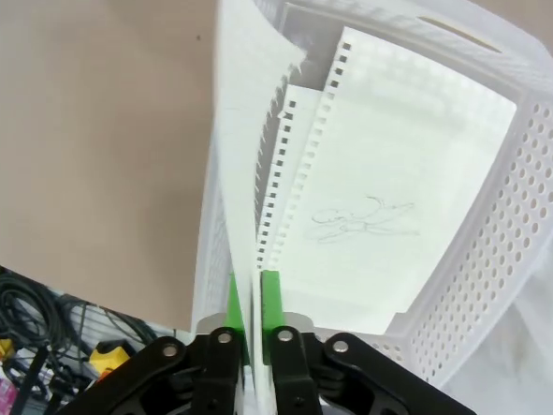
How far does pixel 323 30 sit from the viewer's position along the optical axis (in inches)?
7.48

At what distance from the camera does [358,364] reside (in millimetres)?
90

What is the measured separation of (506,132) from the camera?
207 mm

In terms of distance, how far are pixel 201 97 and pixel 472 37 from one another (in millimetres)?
171

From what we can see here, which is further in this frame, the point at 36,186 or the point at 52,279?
the point at 52,279

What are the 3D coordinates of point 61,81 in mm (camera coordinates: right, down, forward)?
(-166, -98, 213)

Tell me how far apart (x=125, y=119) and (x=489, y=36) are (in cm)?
23.6

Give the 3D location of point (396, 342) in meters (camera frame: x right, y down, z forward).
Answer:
(0.118, 0.133, 0.304)

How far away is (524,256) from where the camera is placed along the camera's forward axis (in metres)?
0.18

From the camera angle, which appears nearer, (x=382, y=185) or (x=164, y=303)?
(x=382, y=185)

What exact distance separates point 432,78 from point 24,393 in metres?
0.72

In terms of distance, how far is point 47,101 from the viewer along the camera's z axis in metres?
0.22

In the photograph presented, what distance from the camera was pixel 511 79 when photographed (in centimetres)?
18.1

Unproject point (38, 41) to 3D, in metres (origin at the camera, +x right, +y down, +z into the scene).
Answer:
(-0.186, -0.130, 0.197)

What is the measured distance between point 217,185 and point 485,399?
1.56 meters

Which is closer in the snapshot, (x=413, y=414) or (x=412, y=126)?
(x=413, y=414)

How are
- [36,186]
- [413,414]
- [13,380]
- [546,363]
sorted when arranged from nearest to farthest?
[413,414], [36,186], [13,380], [546,363]

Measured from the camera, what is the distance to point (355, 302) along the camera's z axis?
0.958 feet

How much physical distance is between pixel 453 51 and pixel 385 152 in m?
0.08

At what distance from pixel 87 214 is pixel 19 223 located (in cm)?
10.1

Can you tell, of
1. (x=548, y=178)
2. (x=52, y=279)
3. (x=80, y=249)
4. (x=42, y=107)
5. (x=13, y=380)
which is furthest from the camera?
(x=13, y=380)

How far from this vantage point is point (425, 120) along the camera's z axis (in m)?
0.21

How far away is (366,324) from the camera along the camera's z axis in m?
0.30
